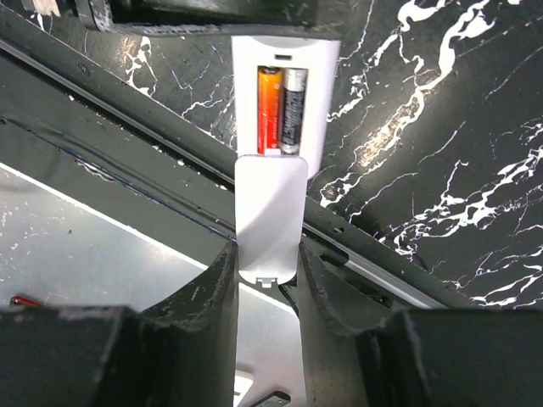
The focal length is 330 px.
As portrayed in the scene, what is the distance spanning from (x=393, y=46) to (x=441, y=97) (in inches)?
2.43

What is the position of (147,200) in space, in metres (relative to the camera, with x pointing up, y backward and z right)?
(0.007, -0.370, -0.142)

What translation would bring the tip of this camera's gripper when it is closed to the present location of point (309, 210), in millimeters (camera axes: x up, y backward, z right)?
(15, -216, 39)

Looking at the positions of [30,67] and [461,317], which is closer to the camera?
[461,317]

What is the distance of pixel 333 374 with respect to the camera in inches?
2.37

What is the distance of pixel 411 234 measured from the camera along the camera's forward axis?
37.1 centimetres

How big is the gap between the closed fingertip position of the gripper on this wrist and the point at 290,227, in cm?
1.9

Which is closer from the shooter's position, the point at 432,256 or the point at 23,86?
the point at 23,86

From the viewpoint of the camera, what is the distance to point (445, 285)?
0.420 m

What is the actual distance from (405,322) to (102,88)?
33.8 centimetres

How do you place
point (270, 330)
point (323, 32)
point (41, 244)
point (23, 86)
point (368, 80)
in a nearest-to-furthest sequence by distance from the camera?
point (323, 32) → point (368, 80) → point (23, 86) → point (41, 244) → point (270, 330)

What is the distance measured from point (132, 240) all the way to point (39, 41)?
0.741ft

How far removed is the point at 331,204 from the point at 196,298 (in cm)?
28.4

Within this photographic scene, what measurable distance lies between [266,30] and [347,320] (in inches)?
3.93

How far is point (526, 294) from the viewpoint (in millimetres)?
414

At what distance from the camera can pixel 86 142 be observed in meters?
0.334

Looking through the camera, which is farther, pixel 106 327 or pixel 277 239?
pixel 277 239

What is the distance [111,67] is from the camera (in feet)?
0.940

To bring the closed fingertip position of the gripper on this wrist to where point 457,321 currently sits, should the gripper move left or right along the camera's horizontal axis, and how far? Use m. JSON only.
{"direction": "right", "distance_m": 0.020}

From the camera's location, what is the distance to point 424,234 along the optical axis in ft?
1.212

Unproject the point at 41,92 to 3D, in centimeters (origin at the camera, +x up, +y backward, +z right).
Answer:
(10.6, -30.4, -21.6)

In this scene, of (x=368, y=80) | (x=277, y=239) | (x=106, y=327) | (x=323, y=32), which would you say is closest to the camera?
(x=106, y=327)

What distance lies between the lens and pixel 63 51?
11.12 inches

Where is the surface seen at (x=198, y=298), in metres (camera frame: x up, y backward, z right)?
(-0.023, -0.084, -0.019)

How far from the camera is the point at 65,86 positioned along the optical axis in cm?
30.1

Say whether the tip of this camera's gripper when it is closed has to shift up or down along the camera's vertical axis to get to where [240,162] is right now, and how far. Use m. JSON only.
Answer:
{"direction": "up", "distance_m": 0.035}

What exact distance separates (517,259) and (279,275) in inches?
14.17
